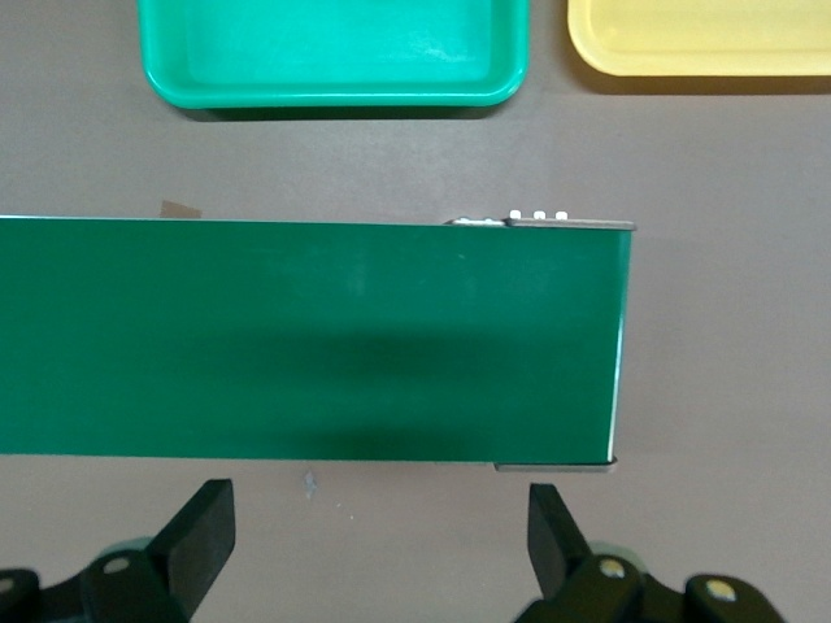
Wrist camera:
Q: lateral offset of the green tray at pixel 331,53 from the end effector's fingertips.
0.048 meters left
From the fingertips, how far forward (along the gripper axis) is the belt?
0.147 meters
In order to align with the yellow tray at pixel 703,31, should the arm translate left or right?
right
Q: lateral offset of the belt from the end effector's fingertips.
0.053 meters left
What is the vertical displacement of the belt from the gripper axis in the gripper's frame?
0.028 meters up
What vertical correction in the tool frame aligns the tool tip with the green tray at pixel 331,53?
0.218 meters up
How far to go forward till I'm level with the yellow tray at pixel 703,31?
0.210 meters
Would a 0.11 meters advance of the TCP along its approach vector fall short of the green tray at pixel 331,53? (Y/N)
Y
